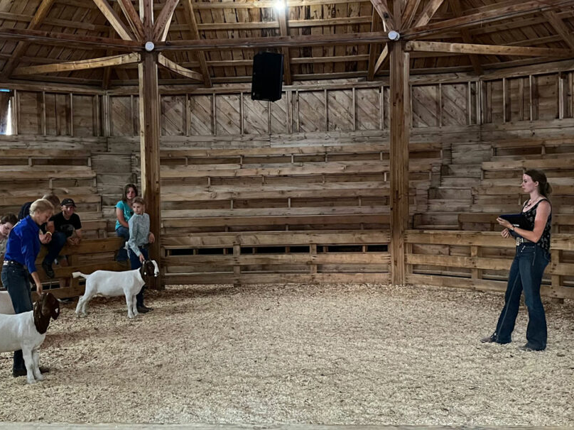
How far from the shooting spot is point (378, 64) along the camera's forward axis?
43.3 ft

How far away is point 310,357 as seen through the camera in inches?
214

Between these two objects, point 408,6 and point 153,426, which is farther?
point 408,6

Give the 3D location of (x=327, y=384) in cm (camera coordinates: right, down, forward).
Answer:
(33, 139, 460)

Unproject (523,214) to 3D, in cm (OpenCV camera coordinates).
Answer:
(226, 0, 549)

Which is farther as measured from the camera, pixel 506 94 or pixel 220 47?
pixel 506 94

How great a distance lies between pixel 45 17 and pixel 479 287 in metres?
10.9

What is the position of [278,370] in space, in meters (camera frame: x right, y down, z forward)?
(-0.07, 1.39, 5.00)

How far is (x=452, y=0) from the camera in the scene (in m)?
13.0

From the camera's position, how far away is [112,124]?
15.2 metres

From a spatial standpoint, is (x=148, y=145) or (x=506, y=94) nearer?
(x=148, y=145)

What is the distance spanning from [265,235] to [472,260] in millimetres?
3444

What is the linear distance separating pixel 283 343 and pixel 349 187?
7.29 metres

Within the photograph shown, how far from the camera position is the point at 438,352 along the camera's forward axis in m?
5.63

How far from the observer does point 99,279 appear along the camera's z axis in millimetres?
7114

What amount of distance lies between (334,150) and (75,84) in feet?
23.8

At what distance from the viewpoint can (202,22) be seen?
13586 millimetres

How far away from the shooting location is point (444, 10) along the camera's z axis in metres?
13.7

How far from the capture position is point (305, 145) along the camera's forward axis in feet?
49.3

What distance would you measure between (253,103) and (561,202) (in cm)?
795

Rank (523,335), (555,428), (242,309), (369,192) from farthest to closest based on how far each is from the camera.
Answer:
(369,192), (242,309), (523,335), (555,428)

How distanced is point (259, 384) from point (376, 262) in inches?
215

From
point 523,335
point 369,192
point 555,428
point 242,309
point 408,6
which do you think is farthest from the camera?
point 369,192
